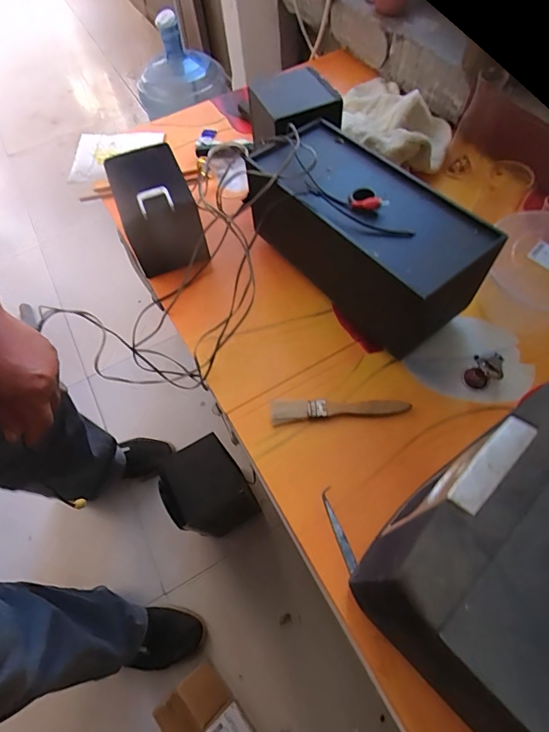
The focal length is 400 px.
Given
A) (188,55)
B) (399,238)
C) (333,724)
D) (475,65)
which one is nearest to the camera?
(399,238)

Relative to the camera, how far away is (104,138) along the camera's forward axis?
0.71 meters

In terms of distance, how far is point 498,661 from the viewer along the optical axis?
0.17m

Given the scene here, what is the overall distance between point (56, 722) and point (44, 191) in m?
1.74

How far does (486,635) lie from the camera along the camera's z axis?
17.0 cm

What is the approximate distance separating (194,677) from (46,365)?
66.7cm

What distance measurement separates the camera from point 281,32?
105.3 centimetres

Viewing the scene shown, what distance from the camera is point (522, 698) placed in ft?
0.53

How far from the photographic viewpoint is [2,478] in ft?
2.13

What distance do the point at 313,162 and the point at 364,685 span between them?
0.87 metres

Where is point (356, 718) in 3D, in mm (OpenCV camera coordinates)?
(145, 629, 721)

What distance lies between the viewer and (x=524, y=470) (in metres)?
0.20

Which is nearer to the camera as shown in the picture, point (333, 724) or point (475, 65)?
point (475, 65)

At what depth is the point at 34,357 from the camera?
0.37 meters

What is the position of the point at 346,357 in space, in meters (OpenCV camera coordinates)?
(0.086, -0.010, 0.482)

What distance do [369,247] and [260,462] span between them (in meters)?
0.25

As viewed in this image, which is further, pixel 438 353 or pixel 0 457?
pixel 0 457

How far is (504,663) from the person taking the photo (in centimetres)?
16.6

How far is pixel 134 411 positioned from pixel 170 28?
1067 mm

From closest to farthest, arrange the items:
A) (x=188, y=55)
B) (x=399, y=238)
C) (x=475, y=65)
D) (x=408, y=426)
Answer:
(x=399, y=238), (x=408, y=426), (x=475, y=65), (x=188, y=55)

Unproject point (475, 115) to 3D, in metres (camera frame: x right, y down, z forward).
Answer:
(0.267, -0.333, 0.538)

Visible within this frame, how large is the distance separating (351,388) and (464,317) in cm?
16.1
